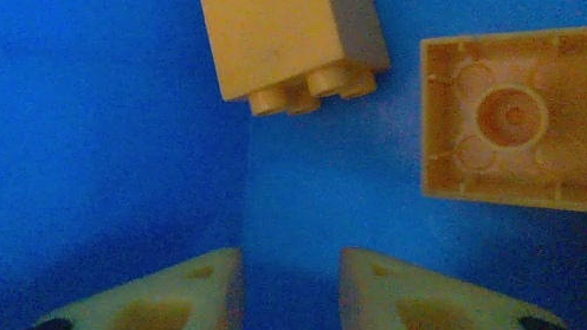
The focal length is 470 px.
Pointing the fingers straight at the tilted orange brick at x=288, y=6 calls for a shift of 0.1 cm to the left and 4.7 cm up.
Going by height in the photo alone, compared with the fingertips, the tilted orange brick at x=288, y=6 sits higher.
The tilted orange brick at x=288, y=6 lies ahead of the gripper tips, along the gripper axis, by 2.7 cm.
